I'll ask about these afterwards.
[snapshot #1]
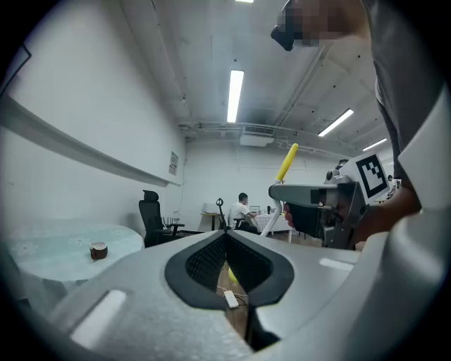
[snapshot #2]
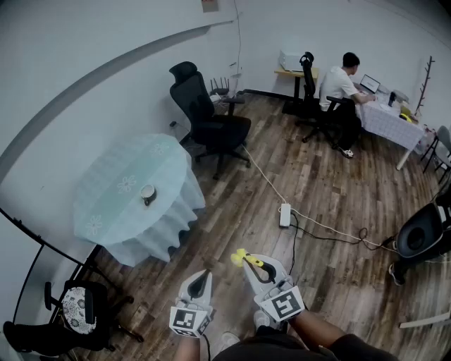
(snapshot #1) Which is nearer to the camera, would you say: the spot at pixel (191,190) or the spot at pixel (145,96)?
the spot at pixel (145,96)
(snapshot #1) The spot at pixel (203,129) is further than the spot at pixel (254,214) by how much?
~0.88 m
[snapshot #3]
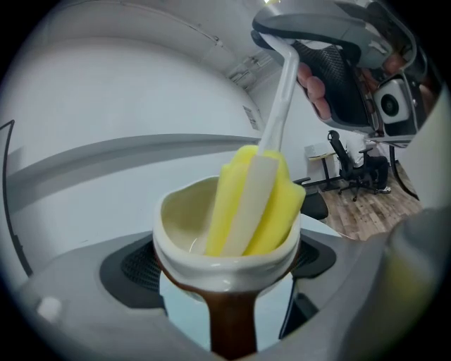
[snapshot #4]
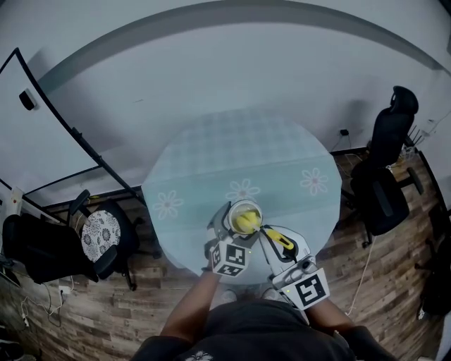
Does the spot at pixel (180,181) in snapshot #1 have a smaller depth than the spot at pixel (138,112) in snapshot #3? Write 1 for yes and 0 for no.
0
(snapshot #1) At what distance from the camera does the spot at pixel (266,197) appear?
~3.31 m
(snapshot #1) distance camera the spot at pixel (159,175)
~2.07 m
